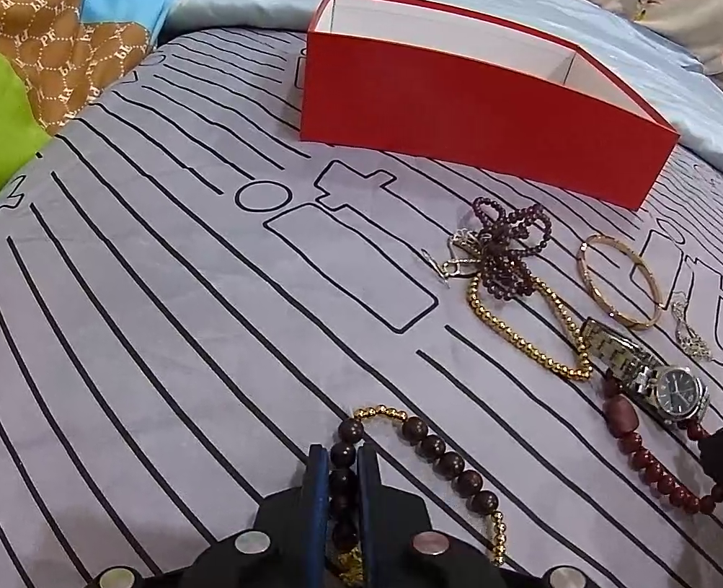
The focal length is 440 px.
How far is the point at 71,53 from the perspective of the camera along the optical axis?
303mm

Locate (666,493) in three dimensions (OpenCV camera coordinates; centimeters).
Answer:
(12.1, 7.4, 13.1)

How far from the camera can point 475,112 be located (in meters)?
0.22

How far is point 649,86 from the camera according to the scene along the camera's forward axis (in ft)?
1.49

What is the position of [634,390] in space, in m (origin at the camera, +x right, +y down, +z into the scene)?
(0.114, 0.037, 0.157)

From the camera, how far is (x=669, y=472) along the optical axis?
13.6 centimetres

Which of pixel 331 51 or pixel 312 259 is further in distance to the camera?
pixel 331 51

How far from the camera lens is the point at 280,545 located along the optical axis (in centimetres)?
7.6

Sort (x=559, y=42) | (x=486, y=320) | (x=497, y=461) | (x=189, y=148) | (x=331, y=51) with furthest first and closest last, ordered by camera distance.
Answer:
1. (x=559, y=42)
2. (x=189, y=148)
3. (x=331, y=51)
4. (x=486, y=320)
5. (x=497, y=461)

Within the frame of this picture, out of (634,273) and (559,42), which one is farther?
(559,42)

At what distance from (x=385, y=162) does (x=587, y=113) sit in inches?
4.69

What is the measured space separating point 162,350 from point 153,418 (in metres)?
0.03

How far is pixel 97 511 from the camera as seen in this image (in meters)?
0.10

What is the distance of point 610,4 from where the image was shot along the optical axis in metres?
0.90

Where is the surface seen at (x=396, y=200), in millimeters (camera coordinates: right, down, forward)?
(17, -45, 213)

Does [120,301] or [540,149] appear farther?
[540,149]

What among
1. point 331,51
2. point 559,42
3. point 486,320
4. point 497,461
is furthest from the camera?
point 559,42

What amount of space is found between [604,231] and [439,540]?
221 millimetres

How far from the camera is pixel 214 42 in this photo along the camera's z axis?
349 millimetres

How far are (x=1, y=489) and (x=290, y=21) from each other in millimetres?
428

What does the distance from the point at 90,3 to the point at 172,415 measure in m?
0.43

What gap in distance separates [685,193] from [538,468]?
1.061 ft

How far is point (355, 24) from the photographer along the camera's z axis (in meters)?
0.34
